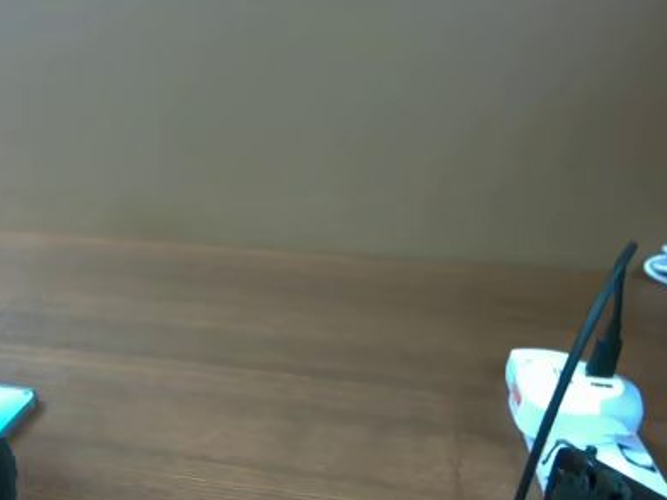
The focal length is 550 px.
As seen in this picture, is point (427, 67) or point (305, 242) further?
point (305, 242)

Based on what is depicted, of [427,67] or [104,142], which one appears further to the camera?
[104,142]

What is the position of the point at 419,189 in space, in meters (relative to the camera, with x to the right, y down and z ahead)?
(0.091, -0.064, 0.609)

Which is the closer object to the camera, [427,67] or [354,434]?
[354,434]

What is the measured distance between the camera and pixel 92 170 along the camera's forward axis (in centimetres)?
61.8

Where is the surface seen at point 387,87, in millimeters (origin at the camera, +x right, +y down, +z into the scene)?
(52, -163, 568)

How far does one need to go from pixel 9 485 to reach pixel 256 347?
373mm

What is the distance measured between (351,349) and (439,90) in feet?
0.91

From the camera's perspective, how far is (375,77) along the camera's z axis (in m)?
0.56

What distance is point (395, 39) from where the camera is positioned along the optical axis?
54.9 cm

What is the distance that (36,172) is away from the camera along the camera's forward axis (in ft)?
2.04

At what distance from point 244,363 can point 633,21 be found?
0.47 meters

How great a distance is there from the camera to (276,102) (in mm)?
578

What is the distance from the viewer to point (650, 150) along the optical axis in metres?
0.58

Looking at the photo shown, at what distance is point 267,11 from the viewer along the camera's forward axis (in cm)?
54.2

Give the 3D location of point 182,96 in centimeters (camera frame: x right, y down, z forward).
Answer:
(-16.1, -16.3, 57.9)

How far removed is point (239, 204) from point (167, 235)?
0.10m

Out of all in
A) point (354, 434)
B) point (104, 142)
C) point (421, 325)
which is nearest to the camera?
point (354, 434)

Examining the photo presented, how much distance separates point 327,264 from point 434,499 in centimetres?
32.7

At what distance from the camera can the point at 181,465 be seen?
1.083 feet

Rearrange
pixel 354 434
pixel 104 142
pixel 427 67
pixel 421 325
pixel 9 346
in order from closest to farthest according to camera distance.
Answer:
1. pixel 354 434
2. pixel 9 346
3. pixel 421 325
4. pixel 427 67
5. pixel 104 142

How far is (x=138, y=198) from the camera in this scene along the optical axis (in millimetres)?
628

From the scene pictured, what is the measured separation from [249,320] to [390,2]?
0.33 metres
